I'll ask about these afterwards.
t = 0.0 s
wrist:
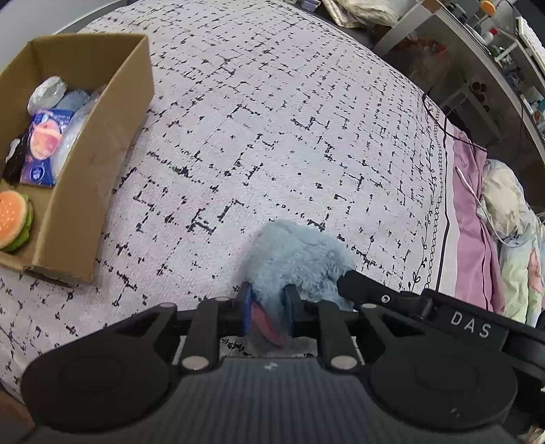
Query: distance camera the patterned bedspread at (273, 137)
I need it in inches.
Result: 10.2 in
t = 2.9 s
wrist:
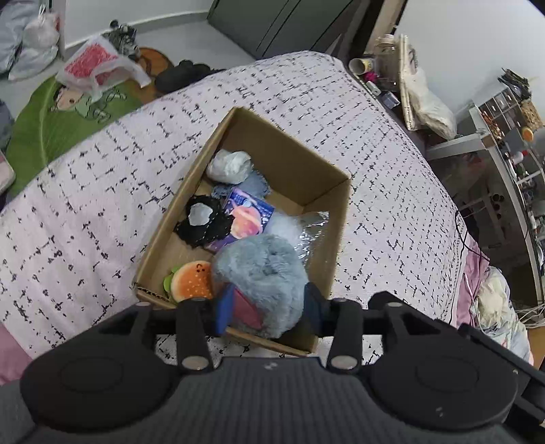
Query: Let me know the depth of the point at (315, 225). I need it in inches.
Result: 10.5 in
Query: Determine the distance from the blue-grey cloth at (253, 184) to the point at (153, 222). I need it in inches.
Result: 4.9 in
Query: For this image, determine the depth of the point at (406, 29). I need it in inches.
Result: 27.7 in
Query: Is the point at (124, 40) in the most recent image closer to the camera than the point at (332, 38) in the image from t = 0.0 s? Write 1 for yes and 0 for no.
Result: 0
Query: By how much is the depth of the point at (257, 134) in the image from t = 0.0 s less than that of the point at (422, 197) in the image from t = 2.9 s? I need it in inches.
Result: 10.7 in
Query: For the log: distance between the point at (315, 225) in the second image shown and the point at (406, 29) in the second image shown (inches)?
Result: 42.5 in
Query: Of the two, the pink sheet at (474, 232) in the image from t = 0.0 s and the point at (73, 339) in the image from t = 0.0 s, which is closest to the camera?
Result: the point at (73, 339) in the image from t = 0.0 s
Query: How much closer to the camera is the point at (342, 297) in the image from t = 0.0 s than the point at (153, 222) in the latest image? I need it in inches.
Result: 4.1 in
